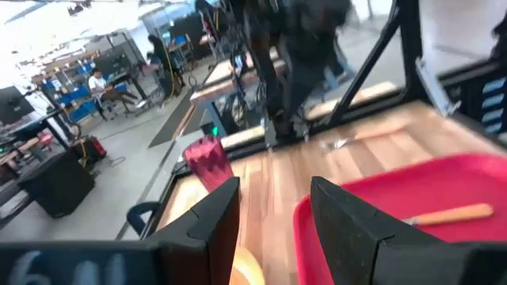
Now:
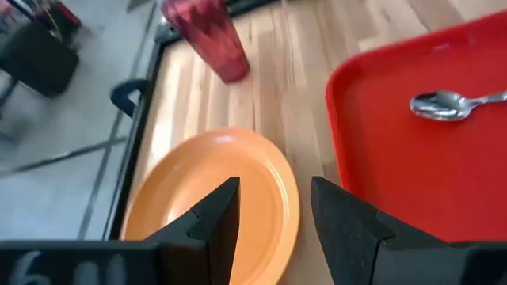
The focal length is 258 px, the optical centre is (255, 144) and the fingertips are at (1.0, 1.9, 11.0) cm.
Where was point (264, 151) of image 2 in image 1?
[243, 260]
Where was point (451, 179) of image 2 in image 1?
out of view
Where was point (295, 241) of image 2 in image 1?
out of view
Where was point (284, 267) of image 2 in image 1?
out of view
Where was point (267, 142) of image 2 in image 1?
[247, 253]
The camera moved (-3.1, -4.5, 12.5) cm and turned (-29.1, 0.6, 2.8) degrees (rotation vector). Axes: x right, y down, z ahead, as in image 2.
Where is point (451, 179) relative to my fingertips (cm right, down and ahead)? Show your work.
Match in image 1: out of view, so can't triangulate
Estimated depth ≈ 25.9 cm
Right of the camera ≈ 20.0 cm
Down from the camera ≈ 3.5 cm
From the fingertips = (right, down, depth) - fingertips = (20.0, 3.5, 25.9) - (1.0, 1.9, 11.0) = (19.0, 1.6, 14.9) cm
Between the fingers? no
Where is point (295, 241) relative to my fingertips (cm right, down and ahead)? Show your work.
Match in image 1: out of view, so can't triangulate
Estimated depth ≈ 26.3 cm
Right of the camera ≈ 4.2 cm
Down from the camera ≈ 10.0 cm
From the fingertips = (right, down, depth) - fingertips = (4.2, 10.0, 26.3) - (1.0, 1.9, 11.0) = (3.2, 8.1, 15.3) cm
Between the fingers? no
